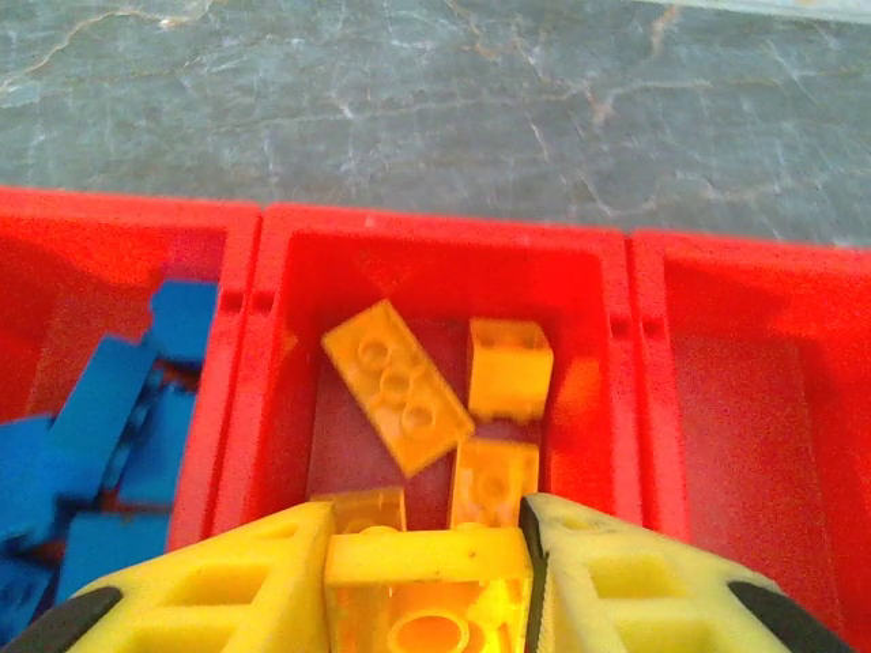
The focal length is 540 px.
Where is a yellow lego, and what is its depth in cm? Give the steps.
Pixel: (403, 395)
Edge pixels: (354, 317), (442, 454)
Size in pixels = sqrt((442 - 354)^2 + (454 - 317)^2) = 163 px
Actual size: about 6.5 cm
Depth = focal length * actual size / size in pixels = 540 * 6.5 / 163 = 21.5 cm
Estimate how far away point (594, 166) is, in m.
0.278
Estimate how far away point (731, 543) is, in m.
0.221
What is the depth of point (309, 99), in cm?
28.2
